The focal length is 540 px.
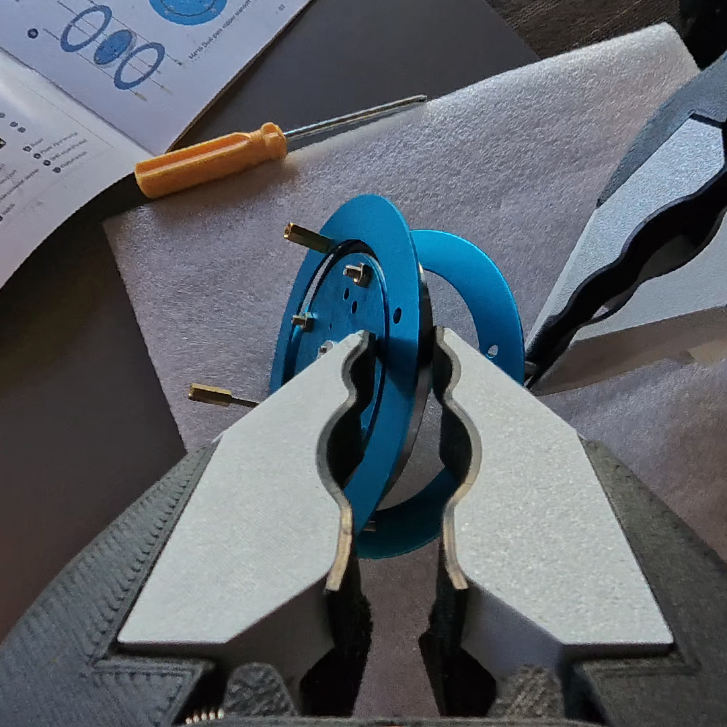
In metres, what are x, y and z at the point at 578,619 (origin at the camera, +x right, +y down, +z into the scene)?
(0.027, 0.032, 0.063)

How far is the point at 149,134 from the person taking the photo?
27.7 cm

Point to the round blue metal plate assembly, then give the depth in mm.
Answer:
[394,298], 148 mm

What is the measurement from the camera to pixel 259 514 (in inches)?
3.23

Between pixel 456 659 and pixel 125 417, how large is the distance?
171mm

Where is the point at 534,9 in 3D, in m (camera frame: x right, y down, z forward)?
(0.373, -0.752, 1.166)

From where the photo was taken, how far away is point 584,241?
185 millimetres

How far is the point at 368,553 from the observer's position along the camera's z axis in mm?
173

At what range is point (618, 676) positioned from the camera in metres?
0.057

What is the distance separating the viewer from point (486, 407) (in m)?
0.101

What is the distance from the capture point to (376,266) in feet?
0.524

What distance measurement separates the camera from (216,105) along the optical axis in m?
0.283
